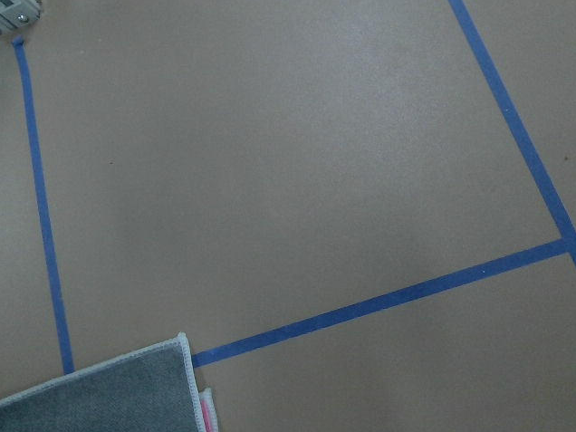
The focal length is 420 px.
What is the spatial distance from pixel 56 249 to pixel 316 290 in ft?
0.776

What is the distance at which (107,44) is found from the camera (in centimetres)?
41.1

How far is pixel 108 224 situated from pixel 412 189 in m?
0.260

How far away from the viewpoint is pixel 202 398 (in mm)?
318

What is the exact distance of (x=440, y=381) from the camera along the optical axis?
11.38 inches

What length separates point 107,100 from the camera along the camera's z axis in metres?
0.397

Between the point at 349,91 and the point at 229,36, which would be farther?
the point at 229,36

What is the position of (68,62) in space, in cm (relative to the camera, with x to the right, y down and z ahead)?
(-21.9, -15.4, 41.6)

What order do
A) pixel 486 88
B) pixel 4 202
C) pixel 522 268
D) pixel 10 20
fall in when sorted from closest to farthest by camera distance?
pixel 522 268 → pixel 486 88 → pixel 4 202 → pixel 10 20

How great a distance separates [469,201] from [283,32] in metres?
0.216

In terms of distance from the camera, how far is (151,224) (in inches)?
14.18

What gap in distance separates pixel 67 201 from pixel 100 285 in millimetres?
88

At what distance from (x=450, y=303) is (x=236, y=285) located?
0.527ft

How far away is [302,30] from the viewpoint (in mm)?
369

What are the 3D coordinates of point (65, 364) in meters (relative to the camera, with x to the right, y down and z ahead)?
(-0.185, 0.124, 0.348)

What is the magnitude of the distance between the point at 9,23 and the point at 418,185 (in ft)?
1.439

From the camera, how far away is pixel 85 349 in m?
0.348

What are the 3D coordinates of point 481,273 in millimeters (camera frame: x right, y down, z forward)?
(138, 41, 298)

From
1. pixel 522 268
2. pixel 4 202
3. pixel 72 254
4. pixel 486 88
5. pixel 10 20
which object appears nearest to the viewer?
pixel 522 268

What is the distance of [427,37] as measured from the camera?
34.3 centimetres

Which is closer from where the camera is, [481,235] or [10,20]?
[481,235]

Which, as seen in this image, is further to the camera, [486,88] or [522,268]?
[486,88]

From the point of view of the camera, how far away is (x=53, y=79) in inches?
16.35
